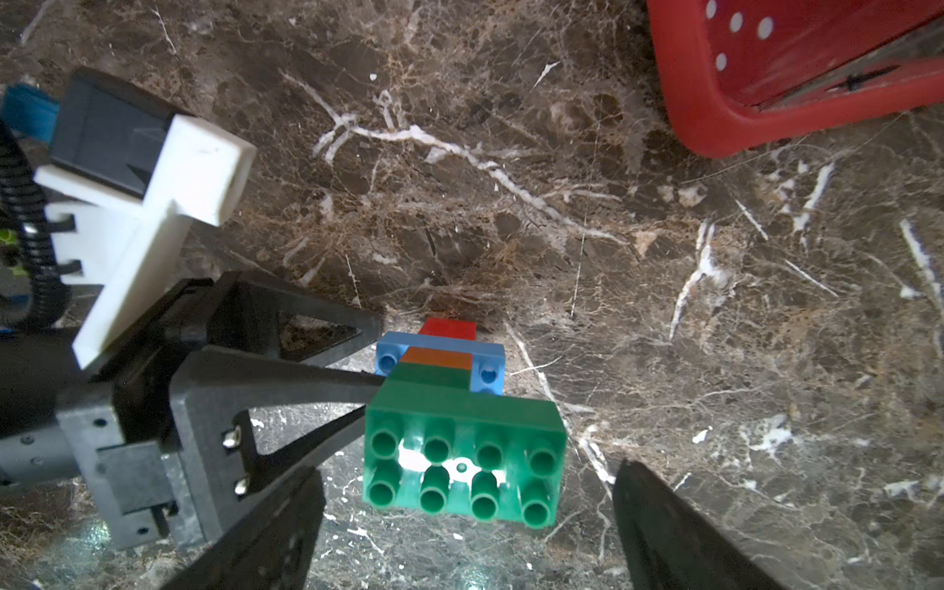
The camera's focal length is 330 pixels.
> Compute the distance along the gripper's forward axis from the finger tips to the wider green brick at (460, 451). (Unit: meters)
0.011 m forward.
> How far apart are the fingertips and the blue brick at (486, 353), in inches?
About 3.0 in from the blue brick at (486, 353).
